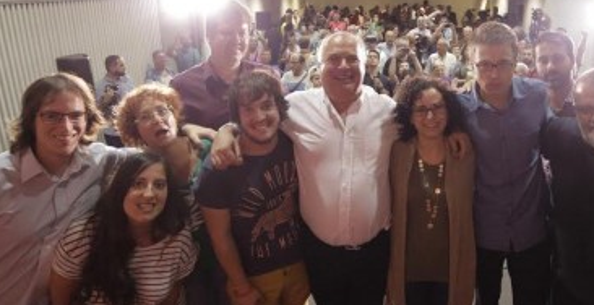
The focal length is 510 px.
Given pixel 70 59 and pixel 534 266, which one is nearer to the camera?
pixel 534 266

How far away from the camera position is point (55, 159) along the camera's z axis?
197 centimetres

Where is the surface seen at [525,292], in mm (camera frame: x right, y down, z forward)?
(1072, 661, 2261)

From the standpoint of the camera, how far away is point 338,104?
86.6 inches

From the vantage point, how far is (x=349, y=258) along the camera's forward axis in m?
2.26

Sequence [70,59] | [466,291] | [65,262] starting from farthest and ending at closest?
1. [70,59]
2. [466,291]
3. [65,262]

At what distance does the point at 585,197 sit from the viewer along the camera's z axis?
6.16ft

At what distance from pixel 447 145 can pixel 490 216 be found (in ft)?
1.28

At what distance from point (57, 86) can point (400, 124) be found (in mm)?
1289

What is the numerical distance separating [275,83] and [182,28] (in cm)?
797

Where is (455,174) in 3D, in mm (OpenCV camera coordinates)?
(680, 94, 2122)

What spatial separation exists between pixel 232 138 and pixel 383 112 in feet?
2.12

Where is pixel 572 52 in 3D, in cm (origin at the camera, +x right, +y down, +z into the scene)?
(149, -54, 262)

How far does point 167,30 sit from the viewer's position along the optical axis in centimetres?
932

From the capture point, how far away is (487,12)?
1436cm

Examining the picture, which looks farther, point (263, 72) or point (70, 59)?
point (70, 59)

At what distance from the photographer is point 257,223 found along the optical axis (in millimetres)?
2224

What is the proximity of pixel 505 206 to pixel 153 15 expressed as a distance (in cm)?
790

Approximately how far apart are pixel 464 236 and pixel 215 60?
156 cm

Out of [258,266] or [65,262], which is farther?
[258,266]

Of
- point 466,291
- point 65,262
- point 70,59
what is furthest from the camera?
point 70,59

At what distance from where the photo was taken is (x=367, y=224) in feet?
7.16

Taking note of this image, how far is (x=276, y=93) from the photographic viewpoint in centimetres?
214
